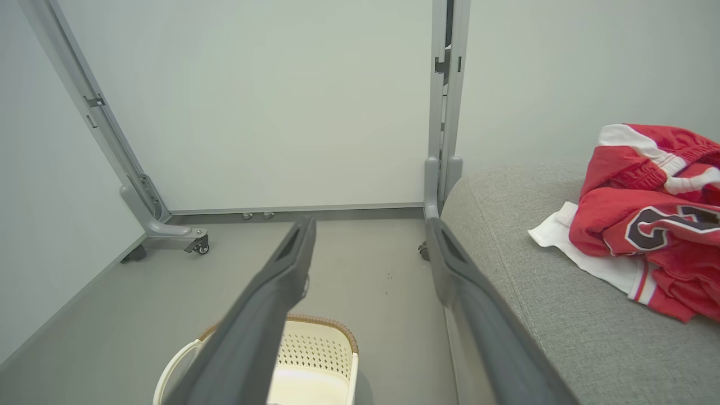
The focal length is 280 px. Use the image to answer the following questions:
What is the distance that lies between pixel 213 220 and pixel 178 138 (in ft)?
1.138

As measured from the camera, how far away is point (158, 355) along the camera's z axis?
0.628 m

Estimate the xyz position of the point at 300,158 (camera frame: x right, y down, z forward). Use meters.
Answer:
(-0.185, -0.130, 0.854)

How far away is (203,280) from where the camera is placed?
2.652ft

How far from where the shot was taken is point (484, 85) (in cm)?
69.7

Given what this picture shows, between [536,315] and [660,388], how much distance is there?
9.8 cm

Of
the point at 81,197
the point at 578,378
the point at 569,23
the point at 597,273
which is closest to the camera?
the point at 578,378

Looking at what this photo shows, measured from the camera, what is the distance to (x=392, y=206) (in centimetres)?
91.8

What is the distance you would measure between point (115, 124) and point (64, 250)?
1.307 feet

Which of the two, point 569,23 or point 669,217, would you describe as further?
point 569,23

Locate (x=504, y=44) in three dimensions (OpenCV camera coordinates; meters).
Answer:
(0.343, -0.371, 0.644)

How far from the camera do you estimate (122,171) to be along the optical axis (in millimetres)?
816

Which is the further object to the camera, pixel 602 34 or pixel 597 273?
pixel 602 34

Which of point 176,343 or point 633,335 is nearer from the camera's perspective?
point 633,335

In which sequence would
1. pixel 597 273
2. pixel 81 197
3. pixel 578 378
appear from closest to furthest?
pixel 578 378
pixel 597 273
pixel 81 197

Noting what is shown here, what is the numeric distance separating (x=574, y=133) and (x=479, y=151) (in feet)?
0.821

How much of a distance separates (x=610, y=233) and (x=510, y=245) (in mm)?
106

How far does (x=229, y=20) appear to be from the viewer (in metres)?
0.665

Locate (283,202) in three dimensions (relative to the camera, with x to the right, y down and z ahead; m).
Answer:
(-0.263, 0.007, 0.949)

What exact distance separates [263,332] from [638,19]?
94.8 centimetres

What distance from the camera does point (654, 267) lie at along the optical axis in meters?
0.244

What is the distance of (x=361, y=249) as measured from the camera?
850 mm

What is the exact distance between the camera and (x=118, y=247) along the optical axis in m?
0.804
